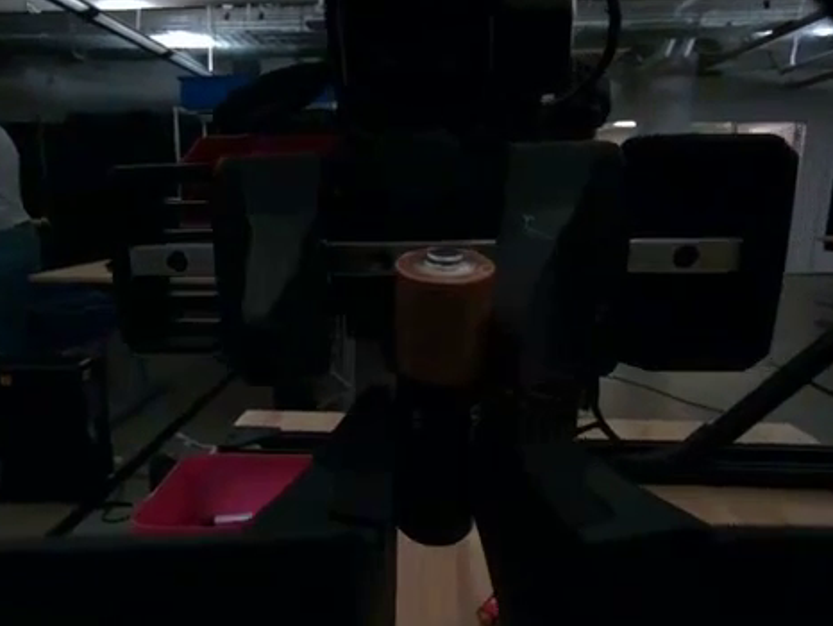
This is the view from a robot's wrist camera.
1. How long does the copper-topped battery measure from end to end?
It comes to about 0.023 m.
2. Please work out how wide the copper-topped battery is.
The copper-topped battery: about 0.015 m.
